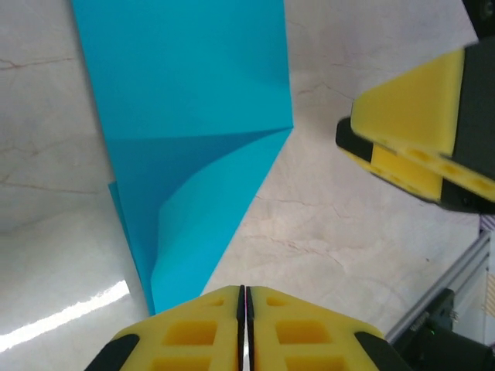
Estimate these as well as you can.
measured depth of the sheet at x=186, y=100 (centimeters): 14.2
tool-frame planar fingertip move to the sheet (centimeters; positive means right and up): -2.7, 4.6
